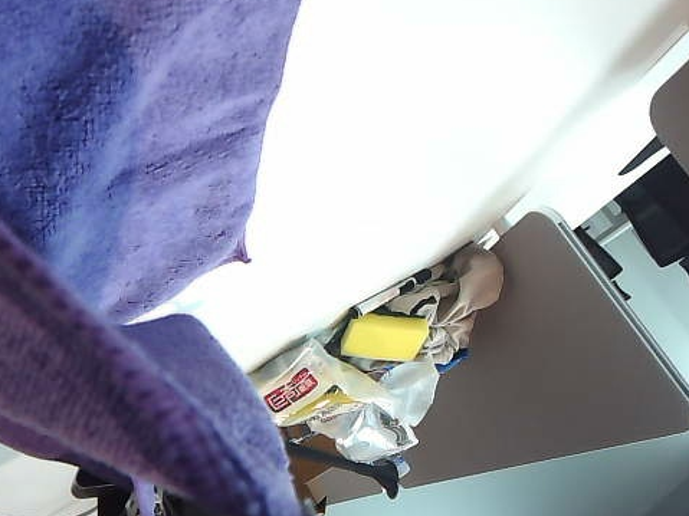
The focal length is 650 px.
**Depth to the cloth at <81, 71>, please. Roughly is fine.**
7 inches.

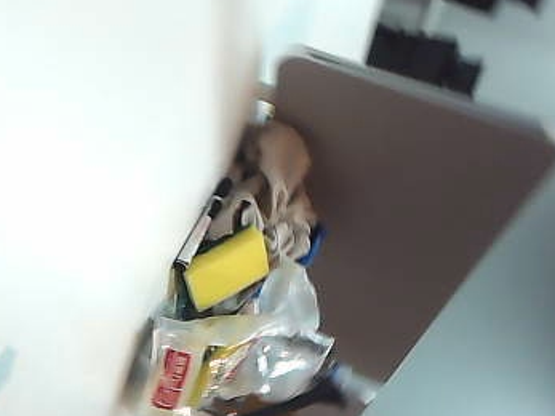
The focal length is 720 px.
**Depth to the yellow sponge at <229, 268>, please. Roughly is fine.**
34 inches.

